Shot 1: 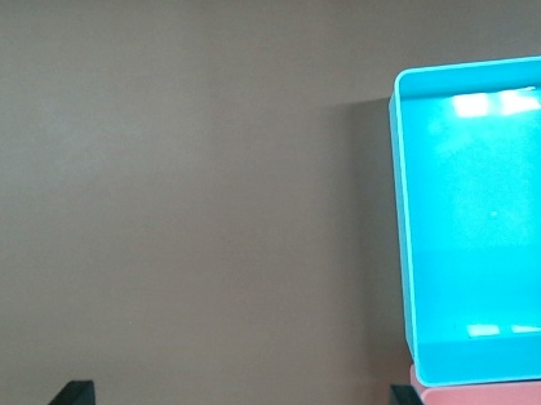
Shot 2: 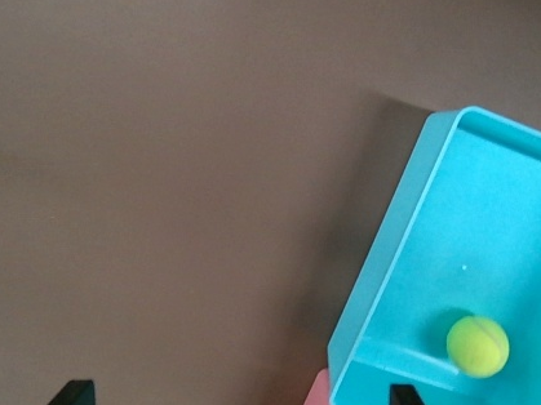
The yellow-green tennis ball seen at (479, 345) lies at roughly 51.9 cm from the camera.
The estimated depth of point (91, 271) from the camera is 53.8 cm.
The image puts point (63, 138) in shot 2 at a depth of 50.3 cm.
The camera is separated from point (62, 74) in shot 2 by 48.8 cm.
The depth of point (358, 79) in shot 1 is 57.6 cm.
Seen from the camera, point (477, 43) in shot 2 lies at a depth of 48.5 cm.
